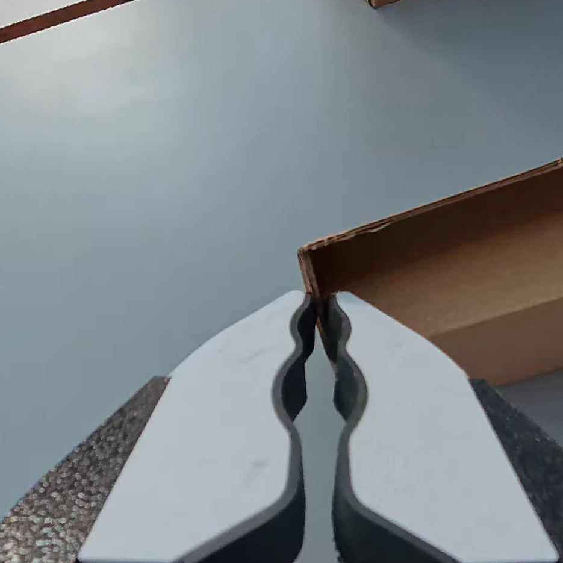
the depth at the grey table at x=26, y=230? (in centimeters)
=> about 33.9 centimeters
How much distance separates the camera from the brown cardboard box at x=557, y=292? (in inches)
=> about 5.2 inches
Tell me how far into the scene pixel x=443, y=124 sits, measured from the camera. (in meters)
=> about 0.303 meters
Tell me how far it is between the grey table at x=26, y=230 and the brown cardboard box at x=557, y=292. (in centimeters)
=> about 32.0 centimeters
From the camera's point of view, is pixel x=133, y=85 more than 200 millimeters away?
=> yes
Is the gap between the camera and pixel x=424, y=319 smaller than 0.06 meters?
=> no
